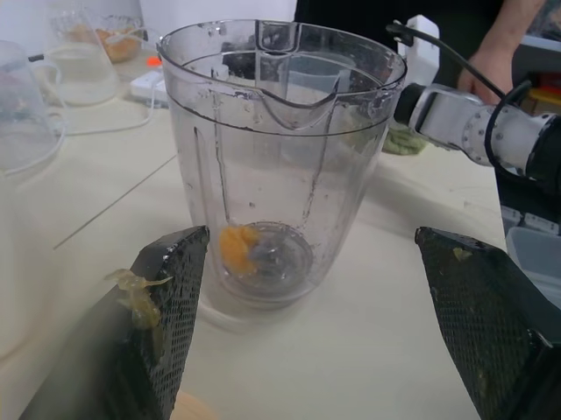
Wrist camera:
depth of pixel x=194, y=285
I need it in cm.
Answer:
Roughly 8.7cm from the viewpoint.
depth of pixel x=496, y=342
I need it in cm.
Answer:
Roughly 6.4cm from the viewpoint.
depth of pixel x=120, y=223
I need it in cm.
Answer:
Roughly 32.0cm from the viewpoint.
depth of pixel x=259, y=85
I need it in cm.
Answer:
Roughly 24.3cm from the viewpoint.
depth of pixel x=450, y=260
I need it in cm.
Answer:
Roughly 8.1cm from the viewpoint.
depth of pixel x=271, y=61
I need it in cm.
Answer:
Roughly 23.6cm from the viewpoint.
